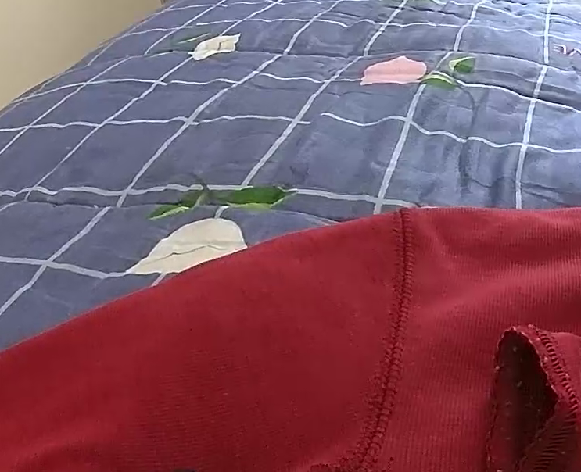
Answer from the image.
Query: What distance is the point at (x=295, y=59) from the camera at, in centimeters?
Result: Roughly 42.0 centimeters.
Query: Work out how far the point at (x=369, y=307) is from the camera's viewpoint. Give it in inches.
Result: Maybe 7.5 inches.
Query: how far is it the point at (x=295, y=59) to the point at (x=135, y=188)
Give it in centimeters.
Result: They're about 18.1 centimeters apart.
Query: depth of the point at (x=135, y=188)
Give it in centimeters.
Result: Somewhere near 29.7 centimeters.
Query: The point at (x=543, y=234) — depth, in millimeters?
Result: 211 millimeters from the camera.
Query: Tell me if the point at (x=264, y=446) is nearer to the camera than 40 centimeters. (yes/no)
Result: Yes.
